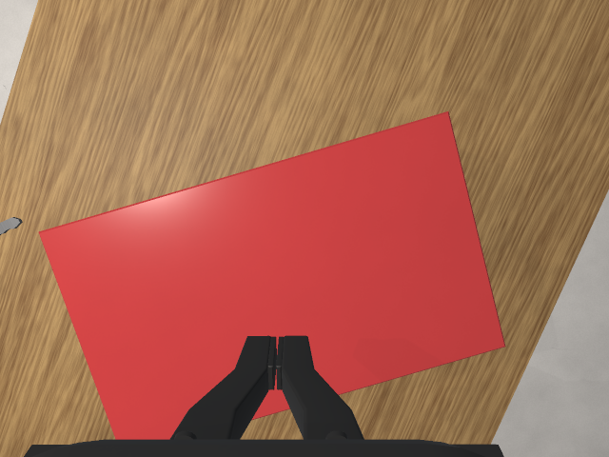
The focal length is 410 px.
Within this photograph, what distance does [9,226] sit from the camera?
0.249 meters

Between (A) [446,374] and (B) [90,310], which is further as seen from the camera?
(A) [446,374]

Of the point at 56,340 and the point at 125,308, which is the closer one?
the point at 125,308

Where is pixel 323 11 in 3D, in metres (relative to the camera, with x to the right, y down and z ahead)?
(0.011, -0.129, 0.243)

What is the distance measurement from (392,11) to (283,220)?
0.152 meters

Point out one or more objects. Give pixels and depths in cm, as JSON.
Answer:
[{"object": "box", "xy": [281, 268], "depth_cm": 18.9}]

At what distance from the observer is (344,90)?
0.248 meters

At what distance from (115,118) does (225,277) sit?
13.2cm

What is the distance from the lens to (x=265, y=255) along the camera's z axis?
0.617 ft

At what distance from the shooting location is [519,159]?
25.5cm

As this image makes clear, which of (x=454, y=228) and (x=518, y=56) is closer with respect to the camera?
(x=454, y=228)

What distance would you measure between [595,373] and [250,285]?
24.7 centimetres

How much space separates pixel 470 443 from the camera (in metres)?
0.276

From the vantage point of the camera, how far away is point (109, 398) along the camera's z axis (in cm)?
19.4

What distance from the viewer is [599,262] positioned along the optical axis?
0.867ft

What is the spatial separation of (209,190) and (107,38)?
5.28 inches

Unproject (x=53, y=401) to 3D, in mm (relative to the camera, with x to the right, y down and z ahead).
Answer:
(-164, 113, 266)

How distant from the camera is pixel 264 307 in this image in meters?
0.191
